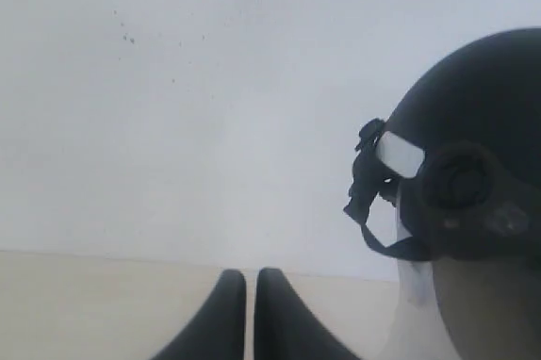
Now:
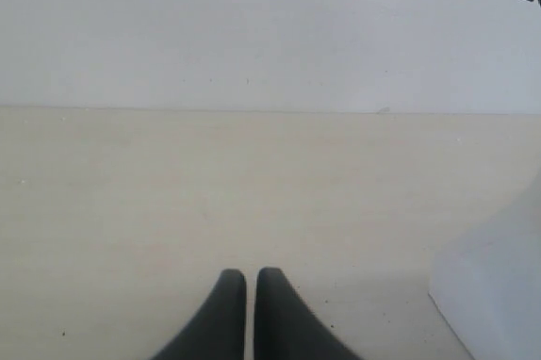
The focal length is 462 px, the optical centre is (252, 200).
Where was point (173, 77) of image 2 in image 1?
[67, 226]
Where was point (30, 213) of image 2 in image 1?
out of view
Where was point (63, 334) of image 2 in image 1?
out of view
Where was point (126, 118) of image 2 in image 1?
[9, 262]
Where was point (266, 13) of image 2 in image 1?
[165, 179]
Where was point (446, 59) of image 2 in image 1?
[318, 231]
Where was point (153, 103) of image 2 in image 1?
[41, 248]
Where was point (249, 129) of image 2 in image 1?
[138, 281]
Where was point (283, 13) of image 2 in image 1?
[180, 180]
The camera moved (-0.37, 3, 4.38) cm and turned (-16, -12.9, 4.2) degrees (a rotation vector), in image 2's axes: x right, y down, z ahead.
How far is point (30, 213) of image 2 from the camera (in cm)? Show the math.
In image 1: out of view, so can't triangulate
Depth: about 44.8 cm
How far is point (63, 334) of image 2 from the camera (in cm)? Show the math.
In image 1: out of view, so can't triangulate
Depth: about 33.4 cm
